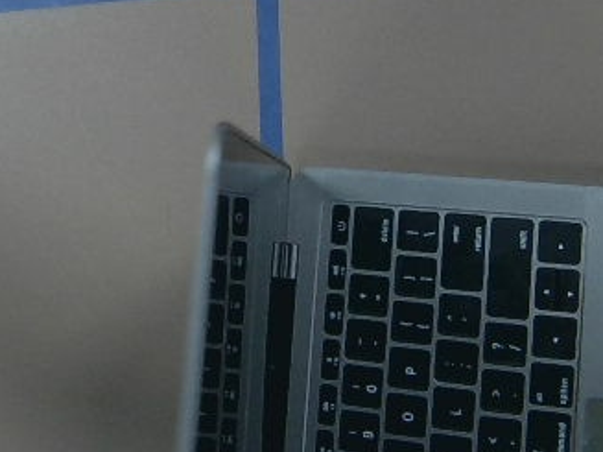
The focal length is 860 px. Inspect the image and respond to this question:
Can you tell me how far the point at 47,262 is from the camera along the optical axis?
39.2cm

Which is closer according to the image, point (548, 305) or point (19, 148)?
point (548, 305)

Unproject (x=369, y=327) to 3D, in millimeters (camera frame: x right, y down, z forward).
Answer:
(28, 43, 372)

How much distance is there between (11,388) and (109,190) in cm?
10.3

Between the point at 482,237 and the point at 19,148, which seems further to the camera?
the point at 19,148

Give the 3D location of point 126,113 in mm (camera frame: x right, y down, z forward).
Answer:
(-81, -52, 389)

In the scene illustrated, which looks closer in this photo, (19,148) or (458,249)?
(458,249)

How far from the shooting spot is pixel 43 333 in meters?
0.393

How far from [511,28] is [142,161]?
17.2 centimetres

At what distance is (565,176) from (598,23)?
6.6 centimetres

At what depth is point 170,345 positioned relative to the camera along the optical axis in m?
0.390

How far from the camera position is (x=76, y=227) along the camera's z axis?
0.391 metres

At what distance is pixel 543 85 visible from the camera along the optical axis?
373 millimetres

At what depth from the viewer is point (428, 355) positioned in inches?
14.56

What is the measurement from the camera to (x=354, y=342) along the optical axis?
14.68 inches

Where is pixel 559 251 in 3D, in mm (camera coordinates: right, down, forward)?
(104, 10, 366)

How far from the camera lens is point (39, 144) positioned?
0.392m

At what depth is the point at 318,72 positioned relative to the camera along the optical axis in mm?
381

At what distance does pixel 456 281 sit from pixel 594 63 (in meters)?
0.108

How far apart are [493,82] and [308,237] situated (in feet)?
0.338
